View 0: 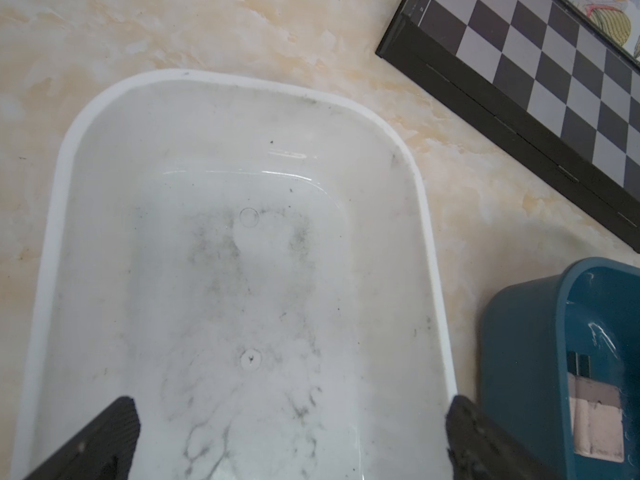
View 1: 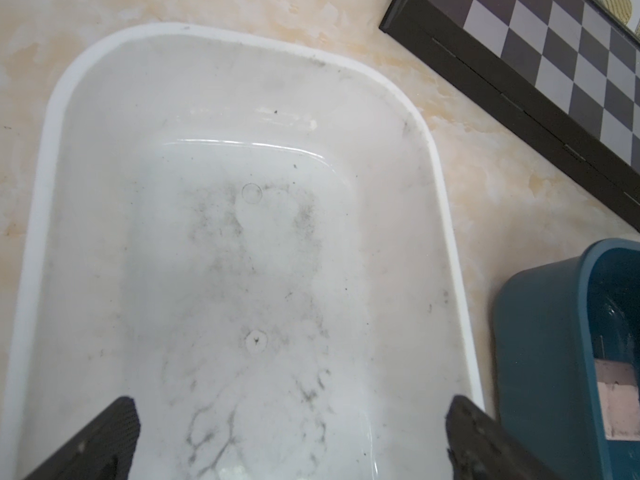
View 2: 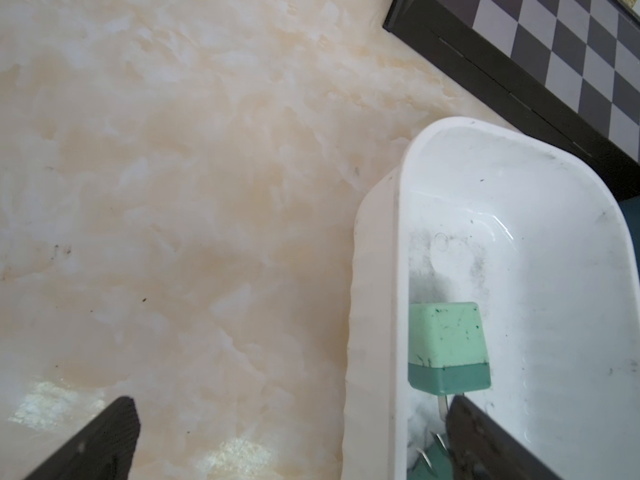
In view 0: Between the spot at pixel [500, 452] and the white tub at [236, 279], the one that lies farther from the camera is the white tub at [236, 279].
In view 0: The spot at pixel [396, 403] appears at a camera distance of 17.7 centimeters.
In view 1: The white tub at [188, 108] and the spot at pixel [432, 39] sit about 19.7 centimeters from each other.
